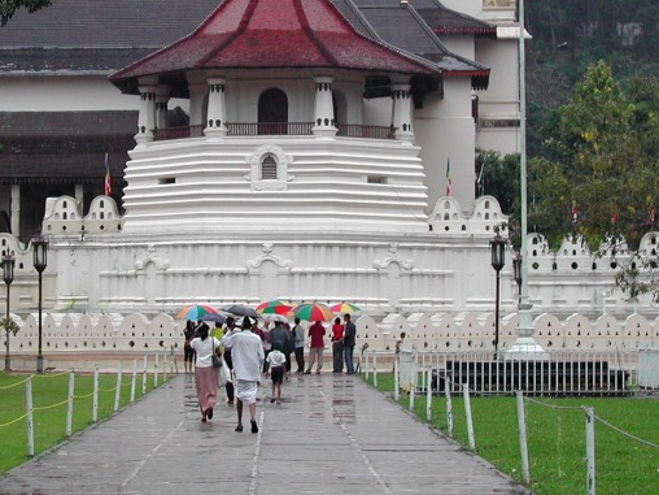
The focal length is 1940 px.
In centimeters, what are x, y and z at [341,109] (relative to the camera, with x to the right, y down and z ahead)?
(37, -419, 5919)

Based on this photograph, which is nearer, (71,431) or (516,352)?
(71,431)

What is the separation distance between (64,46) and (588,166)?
2118 centimetres

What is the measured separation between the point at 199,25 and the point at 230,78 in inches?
331

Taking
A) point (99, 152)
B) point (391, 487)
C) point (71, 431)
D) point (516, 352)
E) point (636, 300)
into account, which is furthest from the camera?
point (99, 152)

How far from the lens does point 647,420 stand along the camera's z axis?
26.8m

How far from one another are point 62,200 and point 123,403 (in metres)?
26.8

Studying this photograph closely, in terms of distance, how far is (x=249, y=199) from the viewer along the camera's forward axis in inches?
2226

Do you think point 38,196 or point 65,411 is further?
point 38,196

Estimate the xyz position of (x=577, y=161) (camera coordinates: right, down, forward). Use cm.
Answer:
(788, -272, 6207)

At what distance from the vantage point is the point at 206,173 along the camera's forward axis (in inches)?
2240

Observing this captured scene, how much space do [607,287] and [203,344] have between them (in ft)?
94.7

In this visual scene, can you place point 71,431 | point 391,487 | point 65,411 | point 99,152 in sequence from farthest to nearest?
point 99,152
point 65,411
point 71,431
point 391,487

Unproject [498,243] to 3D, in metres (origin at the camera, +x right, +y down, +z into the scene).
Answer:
(3.74, -0.09, 43.12)

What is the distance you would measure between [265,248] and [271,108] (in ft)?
21.2

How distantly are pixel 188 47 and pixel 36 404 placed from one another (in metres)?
28.9

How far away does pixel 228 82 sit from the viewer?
2275 inches

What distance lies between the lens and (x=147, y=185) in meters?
58.3

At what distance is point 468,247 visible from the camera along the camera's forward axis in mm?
54918

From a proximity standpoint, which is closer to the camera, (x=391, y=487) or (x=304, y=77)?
(x=391, y=487)

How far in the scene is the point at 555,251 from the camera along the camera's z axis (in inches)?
2194

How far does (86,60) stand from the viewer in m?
69.1

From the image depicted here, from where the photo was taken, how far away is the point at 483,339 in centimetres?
4668
